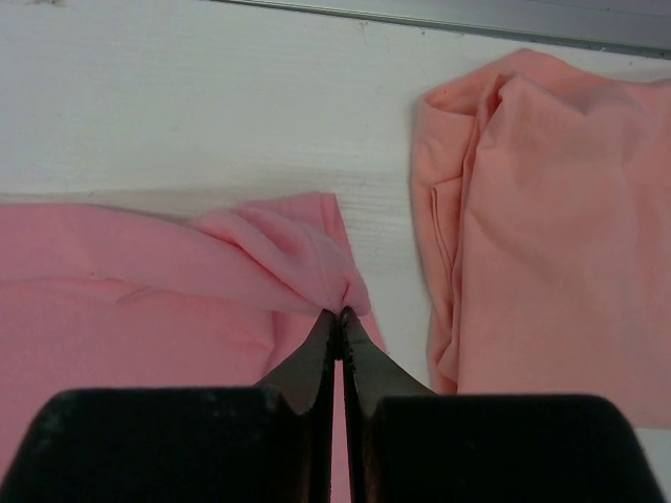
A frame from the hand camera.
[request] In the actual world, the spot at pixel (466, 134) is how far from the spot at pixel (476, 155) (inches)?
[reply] approximately 0.6 in
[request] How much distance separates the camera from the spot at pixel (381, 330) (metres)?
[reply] approximately 0.261 m
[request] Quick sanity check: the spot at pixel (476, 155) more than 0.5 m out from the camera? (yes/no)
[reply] no
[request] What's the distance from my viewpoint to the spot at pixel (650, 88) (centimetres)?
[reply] approximately 23.4 cm
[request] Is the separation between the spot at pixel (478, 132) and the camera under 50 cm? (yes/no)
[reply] yes
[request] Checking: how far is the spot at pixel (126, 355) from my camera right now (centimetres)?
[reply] approximately 23.8 cm
